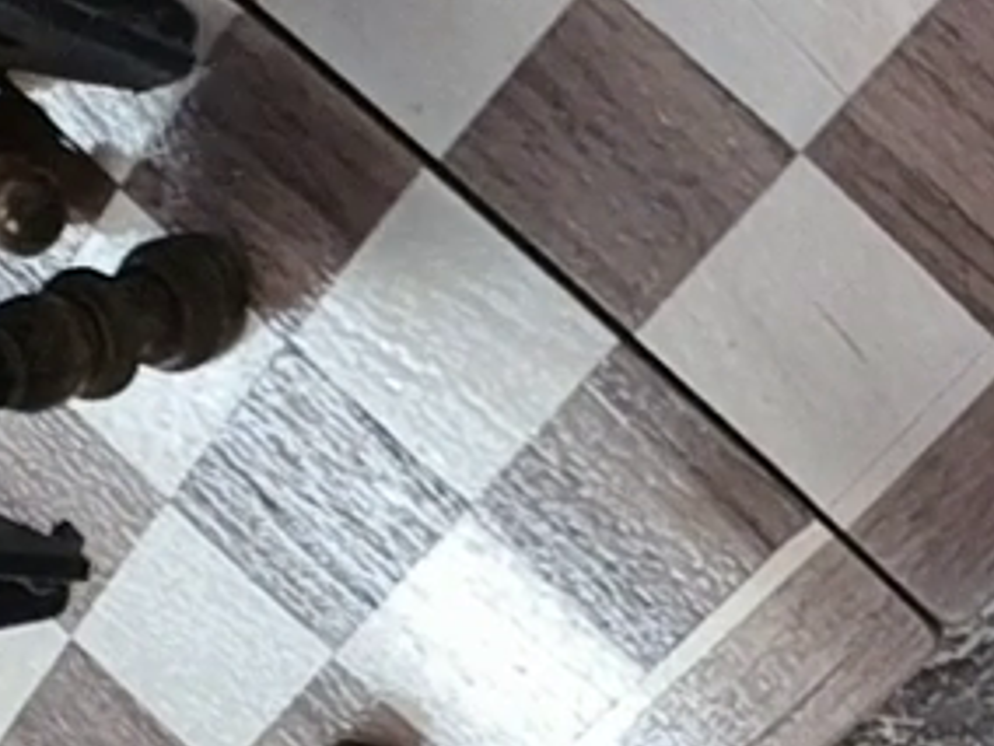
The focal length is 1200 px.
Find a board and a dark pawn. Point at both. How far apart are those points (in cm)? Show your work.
Board: at (687, 131), depth ≈ 13.1 cm
Dark pawn: at (64, 341), depth ≈ 11.6 cm
Offset in the image plane ≈ 7.0 cm
Depth offset = 13.1 − 11.6 = 1.5 cm
Straight-line distance = √(offset in the image plane² + depth offset²) = √(7.0² + 1.5²) = 7.2 cm
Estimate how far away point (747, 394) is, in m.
0.14
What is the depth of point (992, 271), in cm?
12.8
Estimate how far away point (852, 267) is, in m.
0.13
